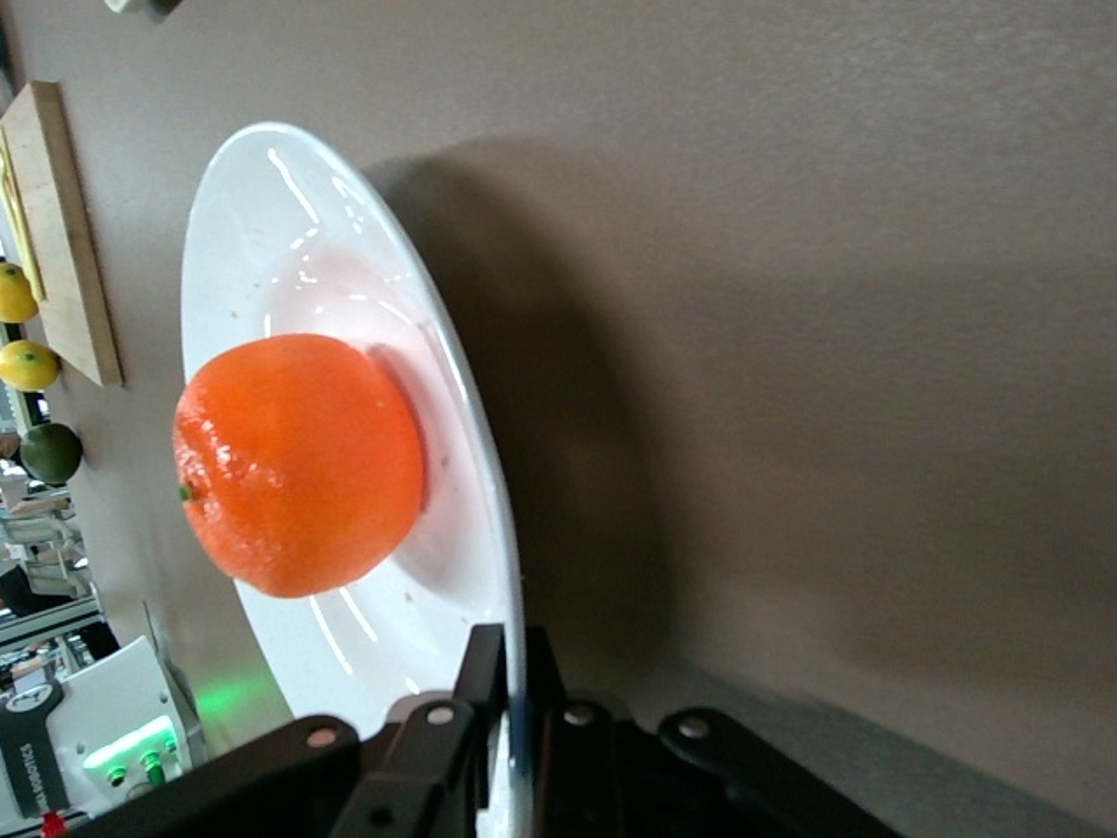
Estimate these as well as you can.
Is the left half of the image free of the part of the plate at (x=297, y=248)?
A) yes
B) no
B) no
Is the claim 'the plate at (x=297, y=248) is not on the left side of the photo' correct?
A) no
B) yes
A) no
